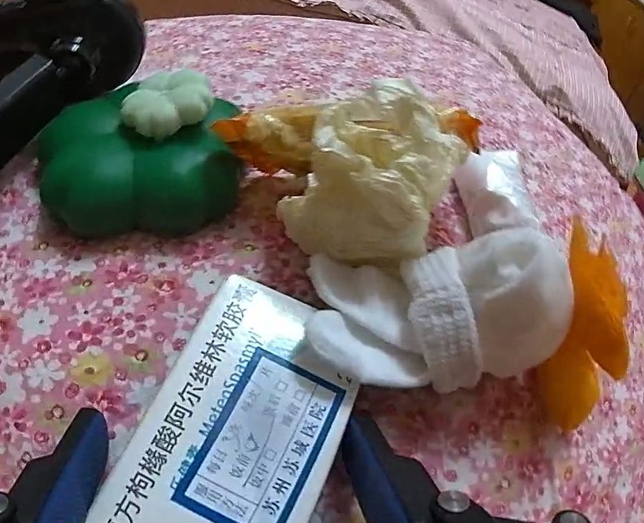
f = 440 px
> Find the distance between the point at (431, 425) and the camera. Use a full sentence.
Looking through the camera, the point at (431, 425) is about 13 centimeters away.
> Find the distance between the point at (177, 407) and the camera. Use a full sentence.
Looking through the camera, the point at (177, 407) is about 10 centimeters away.
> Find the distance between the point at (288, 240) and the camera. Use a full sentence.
Looking through the camera, the point at (288, 240) is about 17 centimeters away.
